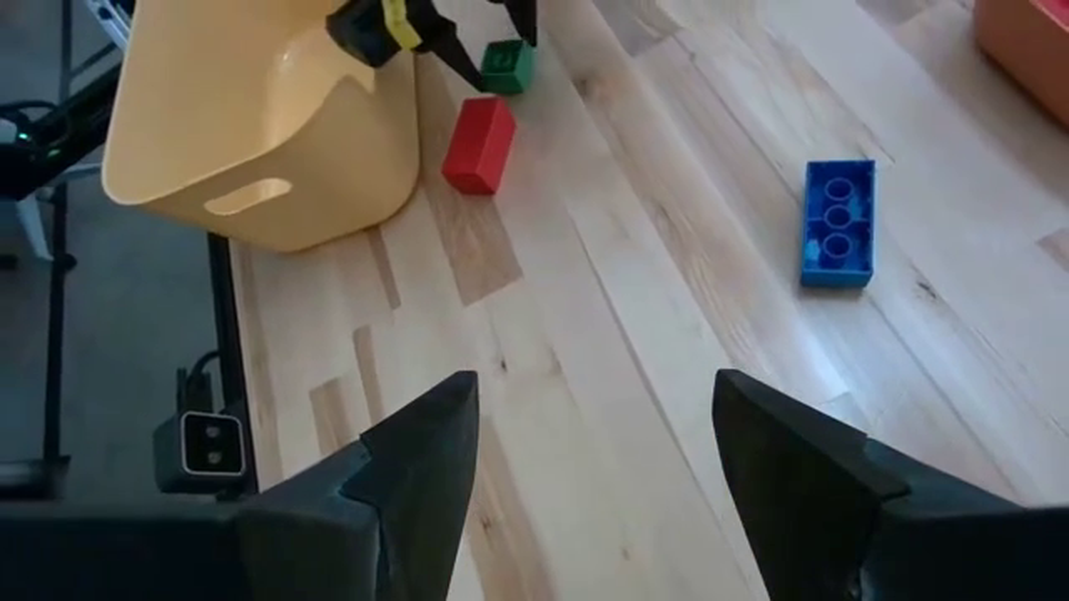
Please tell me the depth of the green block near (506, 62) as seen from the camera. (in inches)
Roughly 15 in
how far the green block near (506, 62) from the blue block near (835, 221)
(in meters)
Roughly 0.25 m
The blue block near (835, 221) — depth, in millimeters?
Roughly 282 mm
